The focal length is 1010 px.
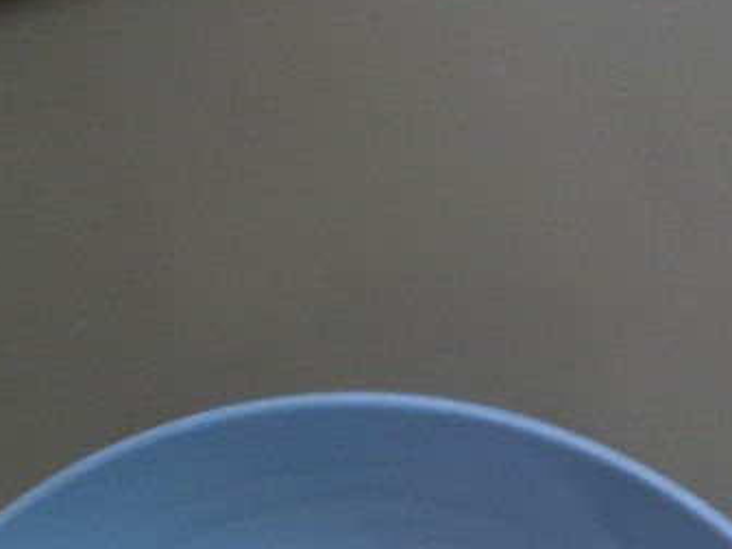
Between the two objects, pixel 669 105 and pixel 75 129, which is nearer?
pixel 669 105

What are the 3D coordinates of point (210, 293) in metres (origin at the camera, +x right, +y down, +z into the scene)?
(-0.035, 0.004, 0.237)

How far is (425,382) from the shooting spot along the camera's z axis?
0.738 ft

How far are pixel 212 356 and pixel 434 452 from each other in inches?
2.27

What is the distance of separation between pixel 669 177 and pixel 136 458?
0.130m

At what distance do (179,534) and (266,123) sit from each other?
0.312 feet

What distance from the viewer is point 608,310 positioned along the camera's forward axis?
0.726 feet

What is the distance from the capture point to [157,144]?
0.244 m

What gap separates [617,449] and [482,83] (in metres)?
0.089

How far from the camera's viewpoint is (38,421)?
239 millimetres

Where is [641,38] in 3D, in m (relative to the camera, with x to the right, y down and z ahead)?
(0.064, -0.055, 0.230)

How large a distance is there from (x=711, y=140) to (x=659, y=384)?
0.057 m

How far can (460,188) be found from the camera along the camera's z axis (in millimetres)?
231

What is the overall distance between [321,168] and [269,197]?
0.045 feet

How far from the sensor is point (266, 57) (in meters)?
0.243

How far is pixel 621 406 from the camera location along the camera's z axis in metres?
0.218

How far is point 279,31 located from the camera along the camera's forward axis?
0.799 feet

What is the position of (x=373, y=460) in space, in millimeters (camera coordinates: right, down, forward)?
(2, 40, 213)

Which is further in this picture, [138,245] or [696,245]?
[138,245]

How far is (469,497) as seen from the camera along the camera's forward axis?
213mm
